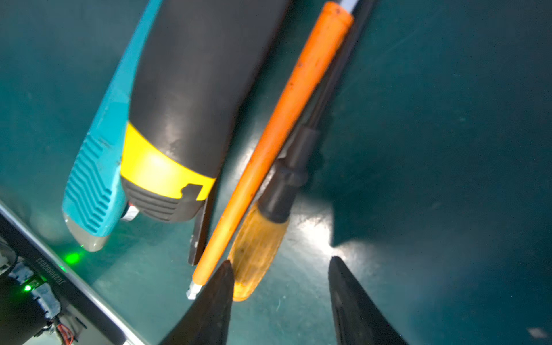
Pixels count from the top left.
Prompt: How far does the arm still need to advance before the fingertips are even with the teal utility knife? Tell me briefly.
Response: Approx. 25 millimetres.

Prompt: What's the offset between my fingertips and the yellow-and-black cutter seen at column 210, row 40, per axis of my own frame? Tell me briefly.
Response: Travel 20 millimetres left, 93 millimetres up and 9 millimetres forward.

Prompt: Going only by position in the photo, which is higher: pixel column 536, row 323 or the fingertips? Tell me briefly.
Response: The fingertips are higher in the photo.

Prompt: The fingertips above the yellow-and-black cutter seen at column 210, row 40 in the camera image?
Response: No.

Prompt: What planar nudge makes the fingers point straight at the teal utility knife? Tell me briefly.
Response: 99 millimetres left and 19 millimetres up, roughly.

